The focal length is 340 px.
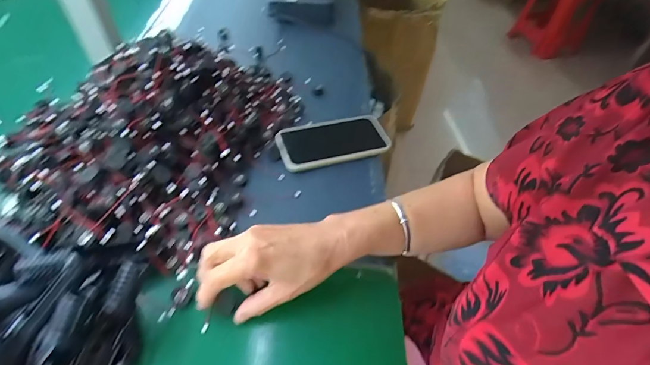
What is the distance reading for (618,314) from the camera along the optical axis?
18.1cm

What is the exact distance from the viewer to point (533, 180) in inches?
10.31

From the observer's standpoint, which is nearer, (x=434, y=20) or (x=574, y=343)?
(x=574, y=343)

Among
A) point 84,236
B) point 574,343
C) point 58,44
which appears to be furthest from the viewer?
point 58,44

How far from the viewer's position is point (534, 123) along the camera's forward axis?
299 mm

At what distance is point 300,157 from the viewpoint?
19.10 inches

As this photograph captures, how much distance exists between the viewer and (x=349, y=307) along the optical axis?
0.38 m

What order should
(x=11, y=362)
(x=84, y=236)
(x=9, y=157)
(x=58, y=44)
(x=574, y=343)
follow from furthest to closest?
(x=58, y=44) > (x=9, y=157) > (x=84, y=236) > (x=11, y=362) > (x=574, y=343)

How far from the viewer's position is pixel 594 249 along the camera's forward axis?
19.5 cm

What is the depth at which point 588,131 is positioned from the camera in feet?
0.74

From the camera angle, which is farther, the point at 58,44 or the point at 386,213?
the point at 58,44

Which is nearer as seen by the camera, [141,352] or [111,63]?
[141,352]

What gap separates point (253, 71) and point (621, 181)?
57.2cm

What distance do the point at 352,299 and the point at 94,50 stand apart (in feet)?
1.70

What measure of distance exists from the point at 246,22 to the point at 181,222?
54.9 cm

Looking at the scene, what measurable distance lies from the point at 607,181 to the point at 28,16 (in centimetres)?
98.5

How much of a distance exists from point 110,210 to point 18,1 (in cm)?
63.4

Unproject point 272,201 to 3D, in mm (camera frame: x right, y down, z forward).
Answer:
(-71, 26, 459)

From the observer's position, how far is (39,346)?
0.26 meters

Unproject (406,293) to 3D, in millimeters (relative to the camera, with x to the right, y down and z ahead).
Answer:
(125, 172, 528)

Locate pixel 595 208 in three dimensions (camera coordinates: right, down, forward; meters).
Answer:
(0.162, 0.016, 0.205)

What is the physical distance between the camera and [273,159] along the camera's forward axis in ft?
1.61

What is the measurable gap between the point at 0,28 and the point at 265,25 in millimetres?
528
